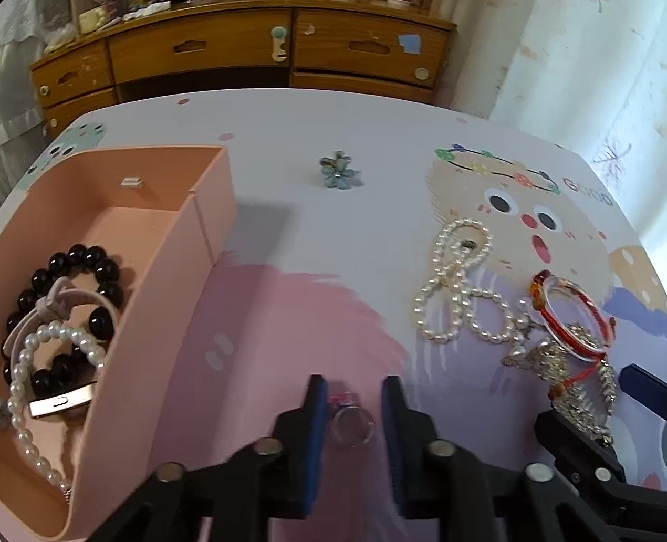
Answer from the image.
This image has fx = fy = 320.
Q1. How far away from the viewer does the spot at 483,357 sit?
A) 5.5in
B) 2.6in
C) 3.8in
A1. A

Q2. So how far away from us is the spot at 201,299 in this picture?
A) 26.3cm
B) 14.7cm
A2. B

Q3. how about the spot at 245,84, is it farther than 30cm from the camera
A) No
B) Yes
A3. B

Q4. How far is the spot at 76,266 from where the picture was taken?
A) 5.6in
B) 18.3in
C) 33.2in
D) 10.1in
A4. A

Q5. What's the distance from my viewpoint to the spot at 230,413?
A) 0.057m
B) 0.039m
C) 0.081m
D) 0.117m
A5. D

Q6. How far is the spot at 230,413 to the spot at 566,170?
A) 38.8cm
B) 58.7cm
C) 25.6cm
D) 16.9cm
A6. A

